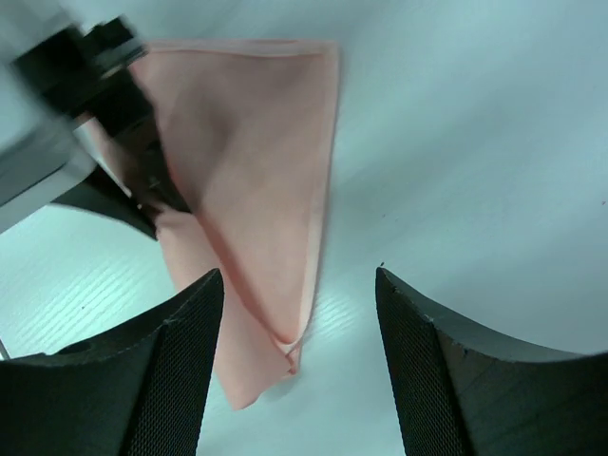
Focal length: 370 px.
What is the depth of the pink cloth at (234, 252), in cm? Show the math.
Actual size ≈ 23.0 cm
Endpoints: (234, 41), (234, 408)
Size in the image = 408 - 41 = 367 px
Distance from the camera = focal length · actual size / size in the image = 370 · 23.0 / 367 = 23.2 cm
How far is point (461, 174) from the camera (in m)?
0.205
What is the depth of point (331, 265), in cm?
22.9
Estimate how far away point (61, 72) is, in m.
0.135
